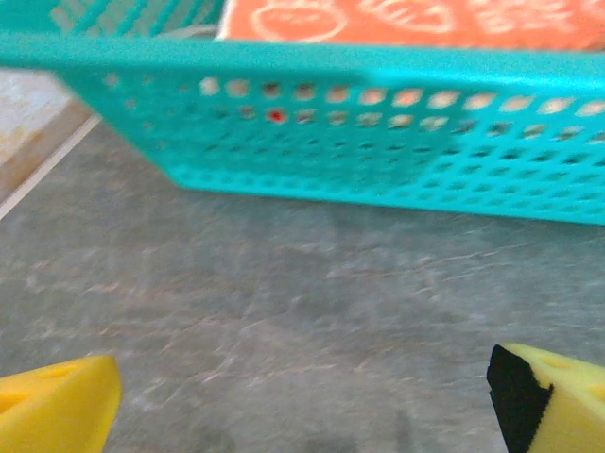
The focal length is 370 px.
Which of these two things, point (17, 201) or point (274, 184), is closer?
point (274, 184)

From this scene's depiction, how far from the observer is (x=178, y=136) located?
0.489 ft

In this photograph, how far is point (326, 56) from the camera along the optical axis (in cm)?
9.3

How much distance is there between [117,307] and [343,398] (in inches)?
4.35

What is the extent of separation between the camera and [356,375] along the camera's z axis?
0.497 feet

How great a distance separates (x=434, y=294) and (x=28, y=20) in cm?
19.3

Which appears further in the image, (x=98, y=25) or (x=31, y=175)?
(x=31, y=175)

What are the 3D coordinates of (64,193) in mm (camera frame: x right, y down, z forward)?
(-136, -19, 214)

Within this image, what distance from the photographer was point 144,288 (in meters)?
0.178

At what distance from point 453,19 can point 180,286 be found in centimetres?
19.3

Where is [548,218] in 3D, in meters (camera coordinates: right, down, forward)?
(0.121, -0.004, 0.178)

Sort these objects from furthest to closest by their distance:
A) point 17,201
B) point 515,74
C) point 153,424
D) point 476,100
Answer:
point 17,201 → point 153,424 → point 476,100 → point 515,74

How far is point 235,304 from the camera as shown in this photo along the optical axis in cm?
17.1

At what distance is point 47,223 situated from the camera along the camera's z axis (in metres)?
0.203

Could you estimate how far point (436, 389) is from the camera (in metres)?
0.147

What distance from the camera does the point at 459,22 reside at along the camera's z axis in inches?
7.41

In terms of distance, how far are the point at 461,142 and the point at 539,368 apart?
0.078 meters

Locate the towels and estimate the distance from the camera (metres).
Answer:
[397, 17], 0.192 metres
